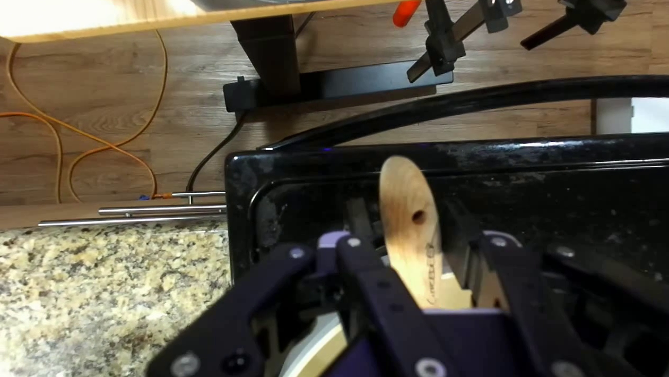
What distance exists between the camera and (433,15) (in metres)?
0.40

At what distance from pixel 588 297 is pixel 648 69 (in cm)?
156.0

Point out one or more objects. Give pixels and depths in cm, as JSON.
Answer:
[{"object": "stick", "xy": [403, 195], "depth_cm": 14.9}]

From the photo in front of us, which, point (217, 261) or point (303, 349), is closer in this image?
point (303, 349)

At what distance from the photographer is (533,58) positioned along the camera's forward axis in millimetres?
1243

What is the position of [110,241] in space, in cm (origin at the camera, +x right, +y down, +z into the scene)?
(-20.1, 4.8, 34.9)

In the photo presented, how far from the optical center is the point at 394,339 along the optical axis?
0.250 feet

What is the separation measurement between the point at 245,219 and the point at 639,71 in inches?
59.17

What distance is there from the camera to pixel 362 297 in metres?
0.09

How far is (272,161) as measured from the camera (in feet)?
0.97

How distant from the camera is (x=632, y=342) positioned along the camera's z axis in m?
0.10

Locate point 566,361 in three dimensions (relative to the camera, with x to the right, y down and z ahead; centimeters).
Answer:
(4.2, 3.1, 7.0)

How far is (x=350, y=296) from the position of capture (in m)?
0.10

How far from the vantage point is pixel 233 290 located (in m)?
0.10

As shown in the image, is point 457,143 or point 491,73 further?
point 491,73

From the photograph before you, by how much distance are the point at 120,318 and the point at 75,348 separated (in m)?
0.05

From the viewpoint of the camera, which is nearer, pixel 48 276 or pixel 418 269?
pixel 418 269

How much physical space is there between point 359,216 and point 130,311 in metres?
0.30
